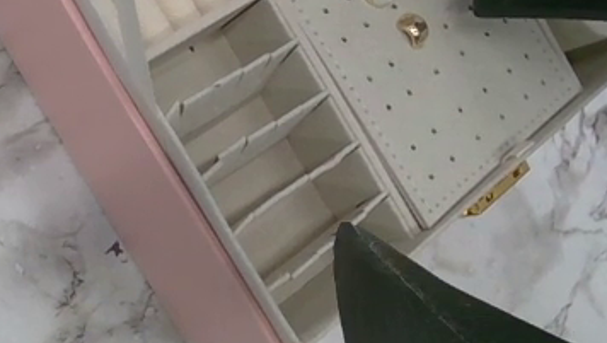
**How far does the camera sit from the spot at <128, 23>?**
The spot at <128, 23> sits about 19.0 centimeters away.

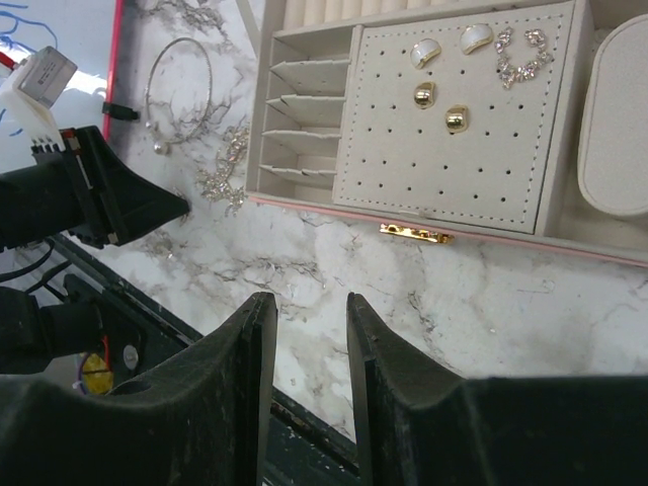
**How far does the camera sit from the spot at <194, 416>?**
The spot at <194, 416> sits about 6.0 centimeters away.

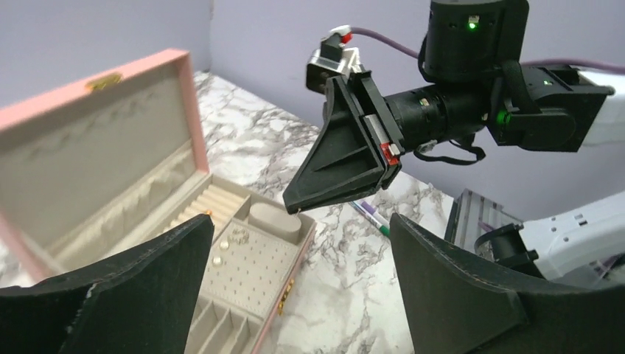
**How far does the camera sit from the spot at <384, 141>?**
The spot at <384, 141> sits about 25.5 centimeters away.

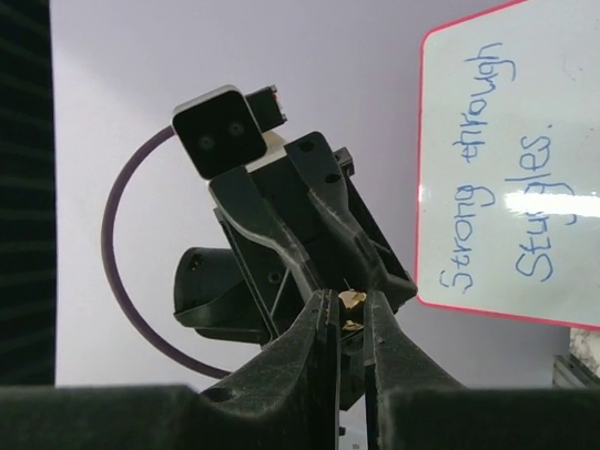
**How far does the camera sit from the spot at <407, 72>?**
The spot at <407, 72> sits about 80.9 centimeters away.

